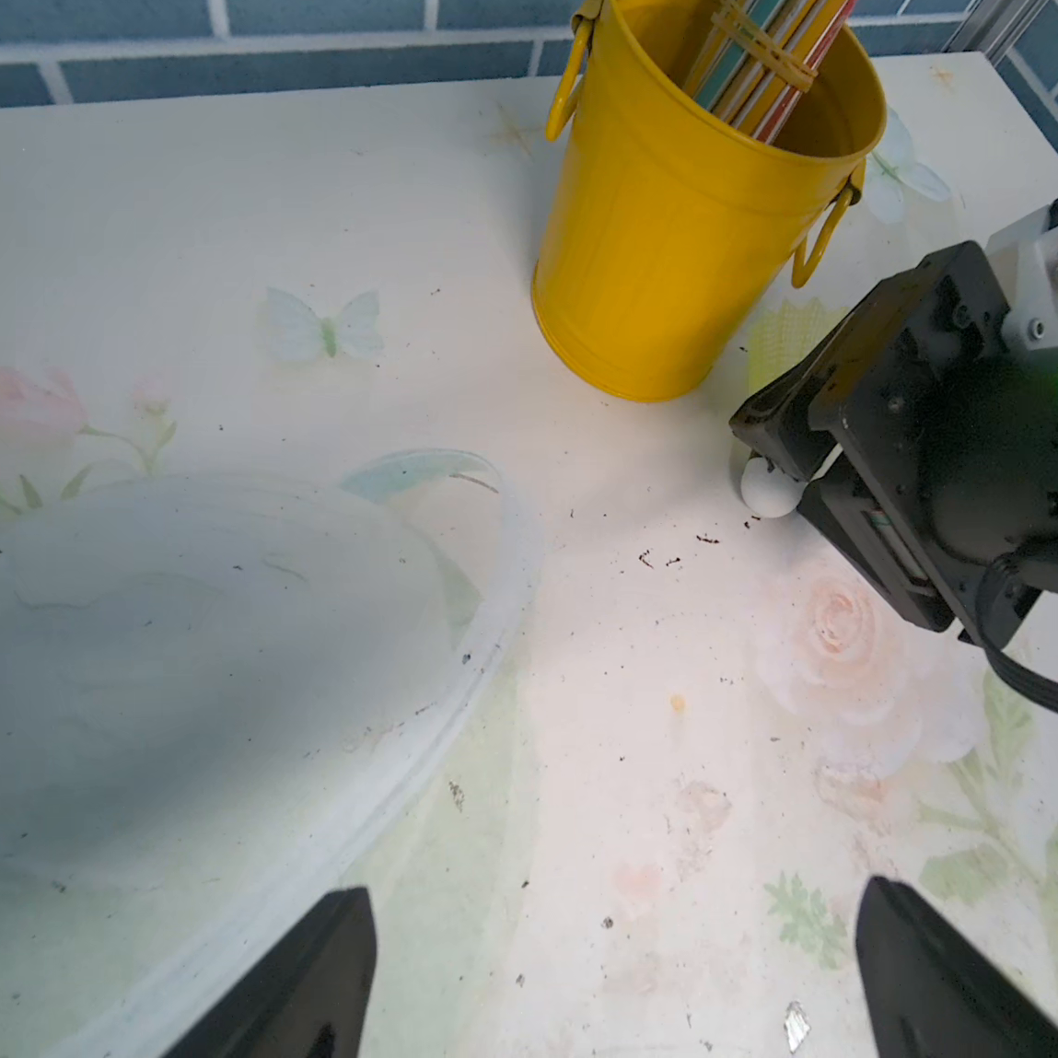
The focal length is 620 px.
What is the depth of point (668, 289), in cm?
21.8
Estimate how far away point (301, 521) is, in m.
0.209
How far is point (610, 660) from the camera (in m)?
0.229
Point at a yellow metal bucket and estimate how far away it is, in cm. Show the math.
Pixel: (669, 239)
Edge pixels: (567, 147), (842, 213)
Size in the image = sqrt((842 - 567)^2 + (213 - 147)^2) = 283 px
Actual size: about 9.8 cm
Depth = focal length * actual size / size in the image = 620 * 9.8 / 283 = 21.5 cm
